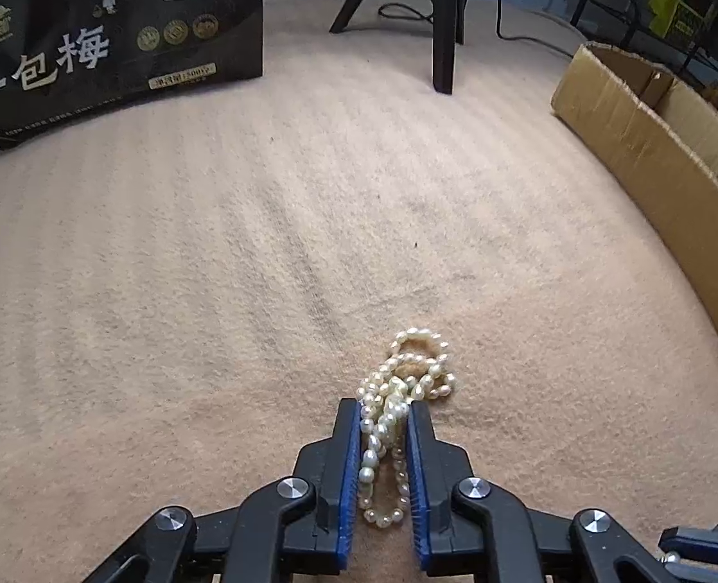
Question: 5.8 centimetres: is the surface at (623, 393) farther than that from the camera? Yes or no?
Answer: Yes.

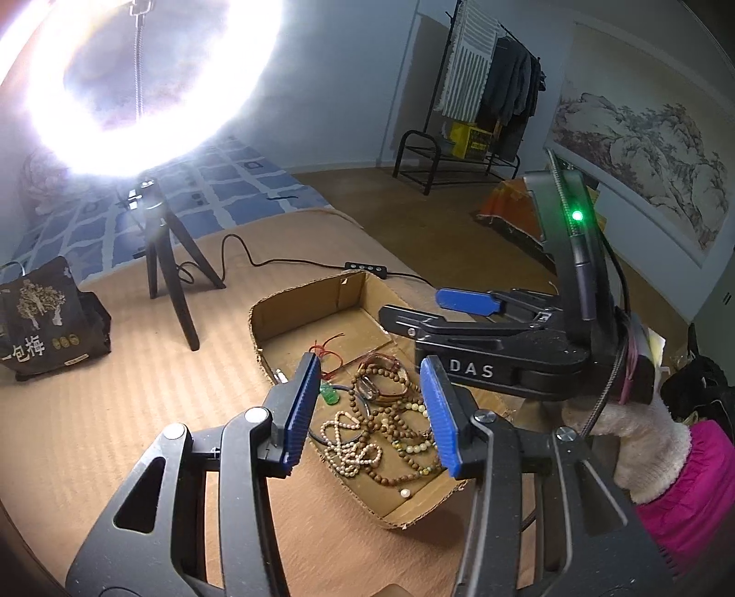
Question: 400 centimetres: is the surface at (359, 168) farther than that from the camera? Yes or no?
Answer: No.

